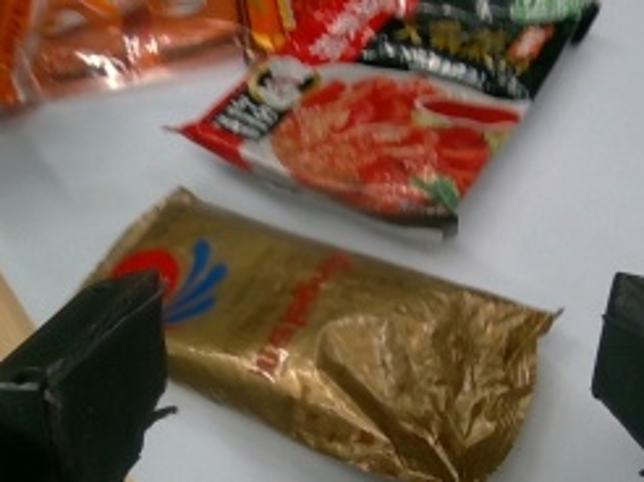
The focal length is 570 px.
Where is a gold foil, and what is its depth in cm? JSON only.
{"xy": [375, 357], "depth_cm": 20.6}
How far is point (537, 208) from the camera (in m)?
0.273
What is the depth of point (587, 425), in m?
0.212
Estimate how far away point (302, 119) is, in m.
0.284
